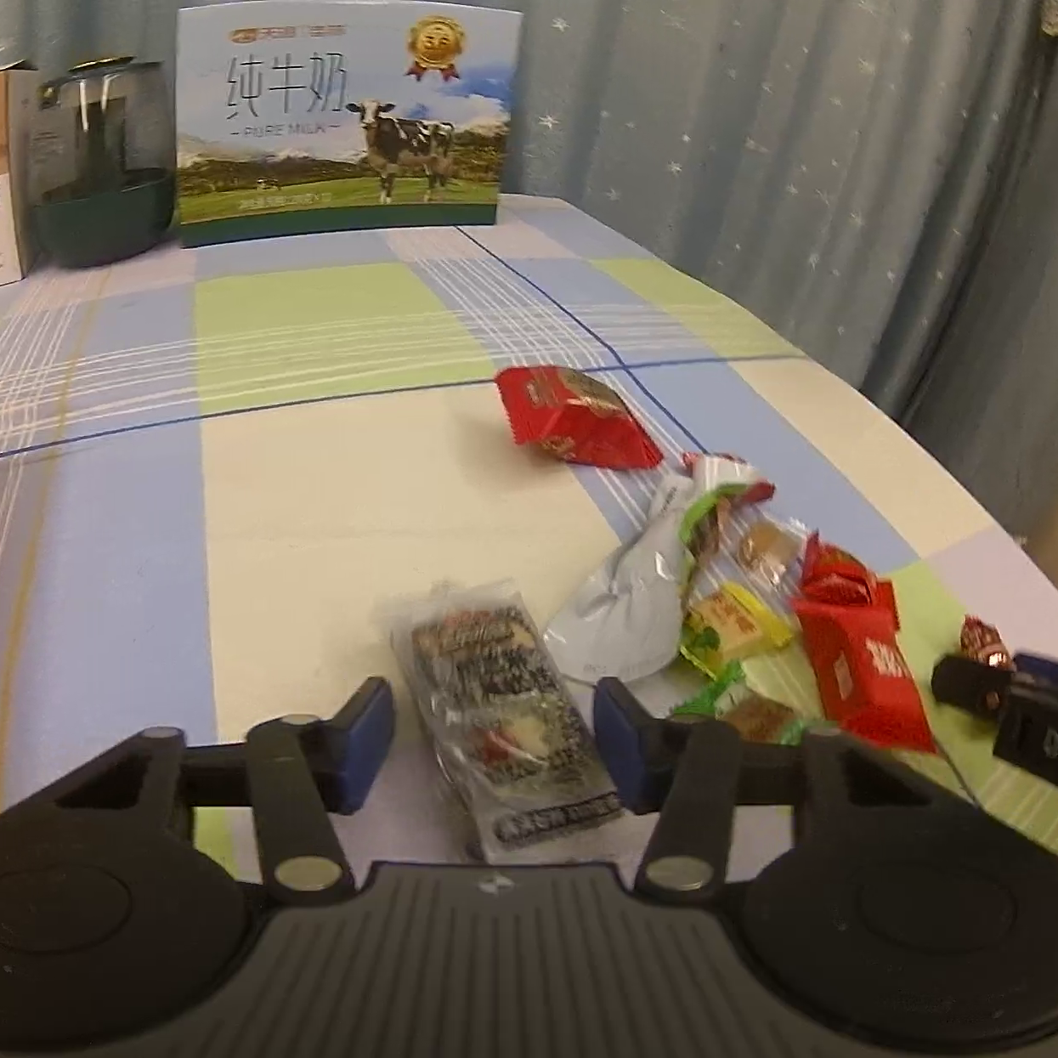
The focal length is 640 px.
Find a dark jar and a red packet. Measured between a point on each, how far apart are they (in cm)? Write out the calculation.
Dark jar: pixel (102, 161), depth ≈ 34.6 cm
Red packet: pixel (571, 415), depth ≈ 24.4 cm
Offset in the image plane ≈ 40.1 cm
Depth offset = 34.6 - 24.4 = 10.2 cm
Distance = √(offset in the image plane² + depth offset²) = √(40.1² + 10.2²) = 41.4 cm
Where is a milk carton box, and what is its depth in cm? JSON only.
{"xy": [344, 119], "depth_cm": 40.9}
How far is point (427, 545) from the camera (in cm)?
22.1
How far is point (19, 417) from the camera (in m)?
0.245
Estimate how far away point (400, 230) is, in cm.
47.9
